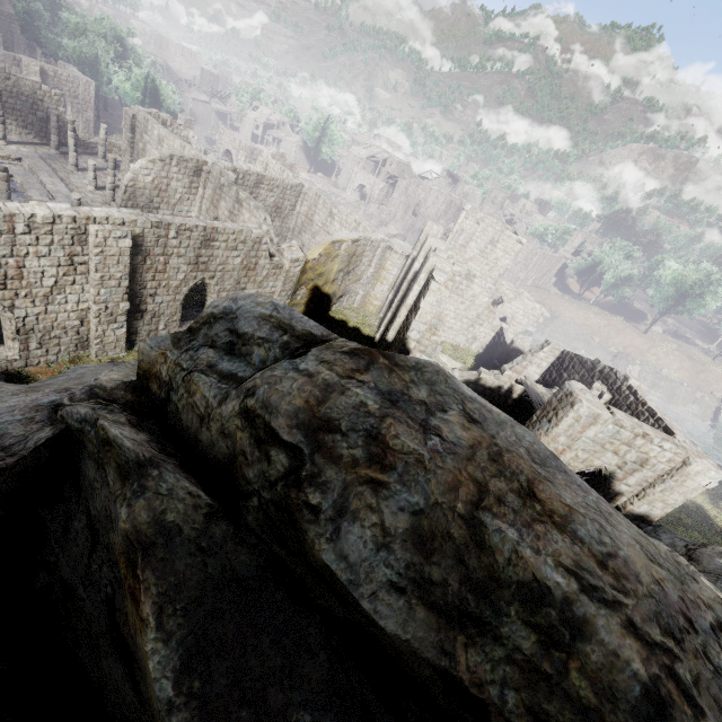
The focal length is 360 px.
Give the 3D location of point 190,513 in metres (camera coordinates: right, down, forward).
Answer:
(-0.87, 0.78, 1.84)

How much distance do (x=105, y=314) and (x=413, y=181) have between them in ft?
211

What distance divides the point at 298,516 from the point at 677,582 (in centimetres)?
163

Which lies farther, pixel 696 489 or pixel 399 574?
pixel 696 489

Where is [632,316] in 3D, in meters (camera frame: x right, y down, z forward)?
(51.53, -8.46, 68.56)

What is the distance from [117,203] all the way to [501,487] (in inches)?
1109

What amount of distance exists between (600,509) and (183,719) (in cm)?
207

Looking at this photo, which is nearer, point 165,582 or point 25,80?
point 165,582

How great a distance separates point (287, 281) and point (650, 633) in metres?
22.8

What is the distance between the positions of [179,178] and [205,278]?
10436 mm

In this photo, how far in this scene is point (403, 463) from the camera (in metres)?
1.66

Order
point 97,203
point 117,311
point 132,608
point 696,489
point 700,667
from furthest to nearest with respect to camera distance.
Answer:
point 97,203 → point 117,311 → point 696,489 → point 132,608 → point 700,667

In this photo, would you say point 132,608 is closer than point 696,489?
Yes

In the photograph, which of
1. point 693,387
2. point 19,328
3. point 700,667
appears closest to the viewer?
point 700,667

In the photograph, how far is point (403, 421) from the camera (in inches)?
69.9

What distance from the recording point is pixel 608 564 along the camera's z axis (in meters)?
1.42

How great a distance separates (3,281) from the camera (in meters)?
12.3

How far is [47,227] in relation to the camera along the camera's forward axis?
1230 cm

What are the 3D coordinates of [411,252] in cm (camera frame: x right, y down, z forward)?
(399, -865, 2869)

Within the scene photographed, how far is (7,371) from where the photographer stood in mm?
14336

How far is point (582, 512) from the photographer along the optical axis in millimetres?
1584

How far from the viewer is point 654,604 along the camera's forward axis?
1.37 m

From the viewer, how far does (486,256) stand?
32.9m
